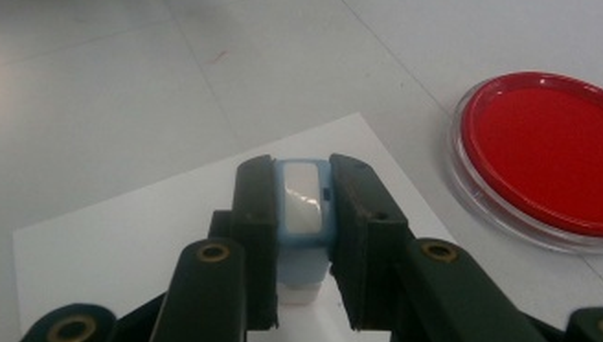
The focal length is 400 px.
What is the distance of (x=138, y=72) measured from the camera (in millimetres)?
188

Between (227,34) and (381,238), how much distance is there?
0.171 m

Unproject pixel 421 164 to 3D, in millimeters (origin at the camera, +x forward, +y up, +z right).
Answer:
(169, 3, 49)

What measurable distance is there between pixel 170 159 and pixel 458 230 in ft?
0.380

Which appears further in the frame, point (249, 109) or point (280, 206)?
point (249, 109)

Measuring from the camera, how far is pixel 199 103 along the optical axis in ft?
0.588

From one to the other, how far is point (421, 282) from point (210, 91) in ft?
0.486

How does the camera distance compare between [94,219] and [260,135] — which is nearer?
[94,219]

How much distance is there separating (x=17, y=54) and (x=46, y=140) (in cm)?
6.4

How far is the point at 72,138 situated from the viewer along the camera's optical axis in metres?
0.164

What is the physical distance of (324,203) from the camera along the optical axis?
0.265 feet

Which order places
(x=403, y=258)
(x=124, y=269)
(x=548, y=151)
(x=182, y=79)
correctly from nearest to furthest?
1. (x=403, y=258)
2. (x=124, y=269)
3. (x=548, y=151)
4. (x=182, y=79)

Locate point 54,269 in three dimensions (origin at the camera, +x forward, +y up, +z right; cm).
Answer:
(13.3, -3.5, -8.7)

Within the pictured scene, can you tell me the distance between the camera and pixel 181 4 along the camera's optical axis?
0.219 metres

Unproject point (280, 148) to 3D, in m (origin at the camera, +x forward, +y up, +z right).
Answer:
(0.169, 0.010, -0.009)

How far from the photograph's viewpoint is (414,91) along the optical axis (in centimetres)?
19.3

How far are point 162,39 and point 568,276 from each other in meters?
0.203

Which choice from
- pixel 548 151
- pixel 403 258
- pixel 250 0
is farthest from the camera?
pixel 250 0

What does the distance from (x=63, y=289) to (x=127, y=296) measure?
23 mm

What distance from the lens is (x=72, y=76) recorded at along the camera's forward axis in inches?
7.23

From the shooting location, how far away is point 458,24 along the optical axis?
223 mm

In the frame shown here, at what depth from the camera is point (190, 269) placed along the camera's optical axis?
0.059 meters

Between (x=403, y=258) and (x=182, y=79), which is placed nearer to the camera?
(x=403, y=258)
